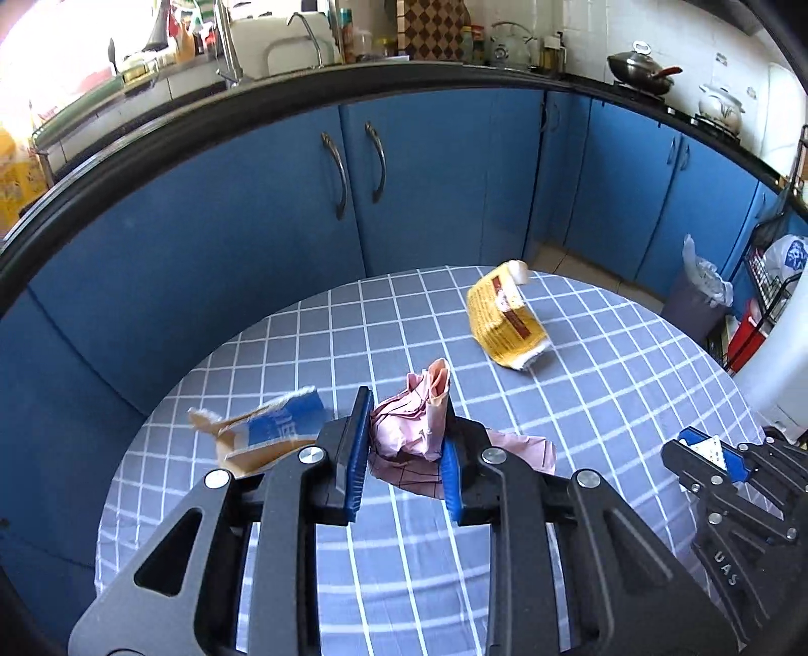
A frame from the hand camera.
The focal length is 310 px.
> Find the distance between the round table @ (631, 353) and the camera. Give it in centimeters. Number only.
20.5
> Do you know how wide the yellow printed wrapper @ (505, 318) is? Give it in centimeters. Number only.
4.6
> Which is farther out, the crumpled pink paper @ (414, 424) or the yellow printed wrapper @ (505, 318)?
yellow printed wrapper
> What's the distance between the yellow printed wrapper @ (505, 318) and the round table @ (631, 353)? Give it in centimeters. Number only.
12.2
